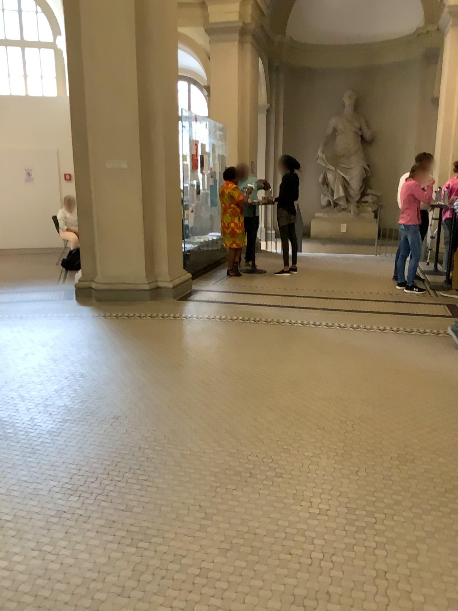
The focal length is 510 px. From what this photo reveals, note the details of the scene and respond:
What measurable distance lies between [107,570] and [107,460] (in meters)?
0.77

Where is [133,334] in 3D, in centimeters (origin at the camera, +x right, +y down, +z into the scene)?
(-90, 28, 474)

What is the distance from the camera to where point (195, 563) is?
1.90 m

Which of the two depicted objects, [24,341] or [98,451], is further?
[24,341]

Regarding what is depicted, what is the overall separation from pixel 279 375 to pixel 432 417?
111cm

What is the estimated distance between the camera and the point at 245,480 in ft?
8.00

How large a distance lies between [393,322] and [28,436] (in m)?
3.45

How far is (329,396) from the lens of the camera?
134 inches

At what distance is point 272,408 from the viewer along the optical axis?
3.22 metres

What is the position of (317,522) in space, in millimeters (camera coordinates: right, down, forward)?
(366, 917, 2129)

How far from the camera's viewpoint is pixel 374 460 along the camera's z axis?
261cm

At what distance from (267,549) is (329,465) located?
698 mm

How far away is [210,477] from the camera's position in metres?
2.45

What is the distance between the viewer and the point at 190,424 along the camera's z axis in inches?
118

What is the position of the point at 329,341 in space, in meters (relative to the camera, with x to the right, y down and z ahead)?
(0.88, 0.33, 4.52)

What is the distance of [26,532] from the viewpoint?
208 centimetres

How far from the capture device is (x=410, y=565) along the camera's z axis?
6.22 ft

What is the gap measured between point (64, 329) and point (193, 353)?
1.44 meters

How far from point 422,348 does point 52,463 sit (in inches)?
123
